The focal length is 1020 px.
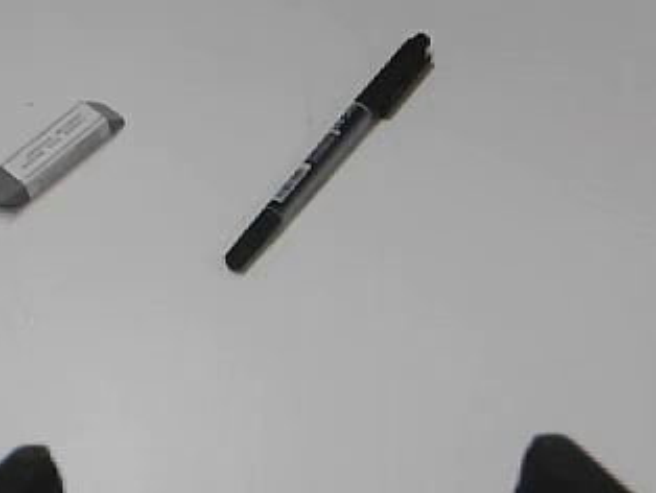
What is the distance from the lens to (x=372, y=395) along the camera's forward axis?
36.0cm

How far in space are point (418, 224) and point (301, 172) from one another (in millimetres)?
50

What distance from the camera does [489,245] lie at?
396 millimetres

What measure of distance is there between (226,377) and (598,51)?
0.220 metres

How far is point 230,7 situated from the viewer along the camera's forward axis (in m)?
0.466

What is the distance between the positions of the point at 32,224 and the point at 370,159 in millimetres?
137

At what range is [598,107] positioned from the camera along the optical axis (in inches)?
17.13

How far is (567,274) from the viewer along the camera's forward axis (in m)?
0.389

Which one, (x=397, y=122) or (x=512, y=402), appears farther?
(x=397, y=122)

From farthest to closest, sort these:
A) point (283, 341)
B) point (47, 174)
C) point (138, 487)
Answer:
point (47, 174), point (283, 341), point (138, 487)

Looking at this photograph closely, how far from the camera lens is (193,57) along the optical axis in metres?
0.449

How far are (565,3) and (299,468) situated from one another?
249 millimetres

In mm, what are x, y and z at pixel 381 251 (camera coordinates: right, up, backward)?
(20, -2, -394)

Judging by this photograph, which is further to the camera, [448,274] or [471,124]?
[471,124]

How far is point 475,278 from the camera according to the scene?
1.271 ft

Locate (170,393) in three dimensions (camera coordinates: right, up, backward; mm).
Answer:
(-56, -52, -360)

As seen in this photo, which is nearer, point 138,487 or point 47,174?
point 138,487

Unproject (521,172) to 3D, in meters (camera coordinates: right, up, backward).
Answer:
(0.077, 0.030, -0.416)

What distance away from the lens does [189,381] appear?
0.362 m

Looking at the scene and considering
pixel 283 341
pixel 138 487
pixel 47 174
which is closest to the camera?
pixel 138 487

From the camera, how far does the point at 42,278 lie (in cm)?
38.6

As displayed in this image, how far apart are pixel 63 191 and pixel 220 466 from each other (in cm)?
13.5

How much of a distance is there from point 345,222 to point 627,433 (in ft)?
0.428
